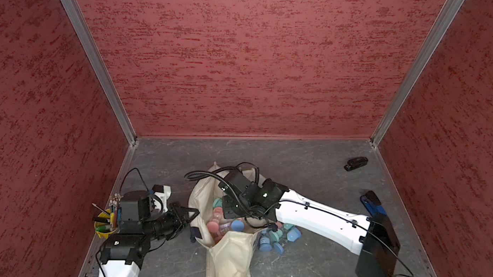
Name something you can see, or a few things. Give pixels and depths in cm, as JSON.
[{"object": "small black device", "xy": [353, 163], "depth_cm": 110.0}]
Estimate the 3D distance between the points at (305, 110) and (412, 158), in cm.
46.8
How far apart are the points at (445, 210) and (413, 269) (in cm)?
22.5
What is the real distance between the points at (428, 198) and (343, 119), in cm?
46.7
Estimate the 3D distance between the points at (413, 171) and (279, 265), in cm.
64.9
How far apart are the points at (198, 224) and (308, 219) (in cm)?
34.6
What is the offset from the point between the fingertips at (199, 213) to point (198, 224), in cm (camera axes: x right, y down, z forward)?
0.2, 2.9, -1.6
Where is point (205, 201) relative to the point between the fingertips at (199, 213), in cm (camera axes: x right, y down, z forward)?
0.8, -2.2, 8.1
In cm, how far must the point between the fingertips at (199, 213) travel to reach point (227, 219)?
9.5
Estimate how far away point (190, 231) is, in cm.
70.2
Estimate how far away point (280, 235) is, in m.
0.900
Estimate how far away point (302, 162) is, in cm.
114.7
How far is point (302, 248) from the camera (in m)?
0.895
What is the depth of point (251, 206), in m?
0.592
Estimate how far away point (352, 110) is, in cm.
114.2
